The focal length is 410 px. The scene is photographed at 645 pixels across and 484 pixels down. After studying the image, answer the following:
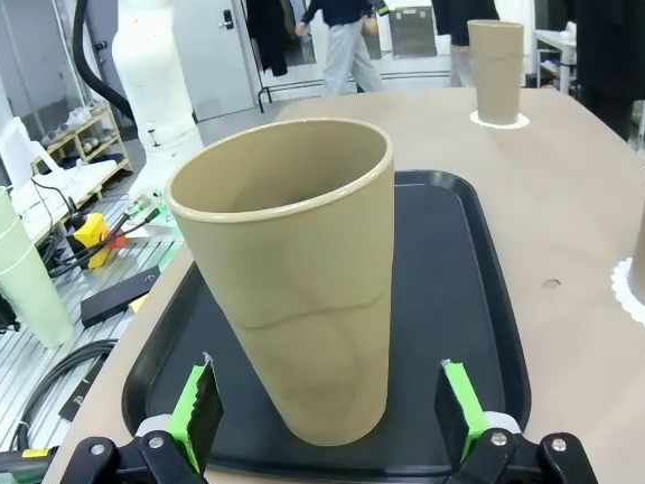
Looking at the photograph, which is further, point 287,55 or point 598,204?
point 287,55

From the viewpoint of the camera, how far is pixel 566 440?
0.270ft

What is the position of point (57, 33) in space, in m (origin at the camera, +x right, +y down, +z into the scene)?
(-2.354, -1.902, 2.762)

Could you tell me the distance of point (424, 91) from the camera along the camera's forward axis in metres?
0.759

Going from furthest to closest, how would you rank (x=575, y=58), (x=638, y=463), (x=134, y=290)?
(x=575, y=58) > (x=134, y=290) > (x=638, y=463)

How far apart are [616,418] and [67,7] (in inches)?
172.67

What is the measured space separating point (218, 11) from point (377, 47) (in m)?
1.601

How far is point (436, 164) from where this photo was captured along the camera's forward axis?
48.3 centimetres

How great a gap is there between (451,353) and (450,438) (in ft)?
0.492

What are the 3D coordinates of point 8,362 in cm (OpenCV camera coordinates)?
(-51.5, 19.1, 50.5)

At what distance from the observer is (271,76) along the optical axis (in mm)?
3779

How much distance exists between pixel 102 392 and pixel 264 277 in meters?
0.229

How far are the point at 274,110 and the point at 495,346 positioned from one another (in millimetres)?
3825

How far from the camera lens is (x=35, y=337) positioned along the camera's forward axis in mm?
548

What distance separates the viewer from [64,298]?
62.2 centimetres

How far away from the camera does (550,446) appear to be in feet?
0.266

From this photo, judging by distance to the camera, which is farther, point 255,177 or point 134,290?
point 134,290

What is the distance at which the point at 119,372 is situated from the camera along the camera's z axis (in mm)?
281

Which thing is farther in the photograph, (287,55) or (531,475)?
(287,55)

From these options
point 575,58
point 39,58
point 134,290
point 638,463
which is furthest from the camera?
point 39,58

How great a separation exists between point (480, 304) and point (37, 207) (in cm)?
99.5

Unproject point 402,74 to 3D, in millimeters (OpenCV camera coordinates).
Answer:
(785, -1647, 3737)

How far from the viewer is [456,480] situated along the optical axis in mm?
74
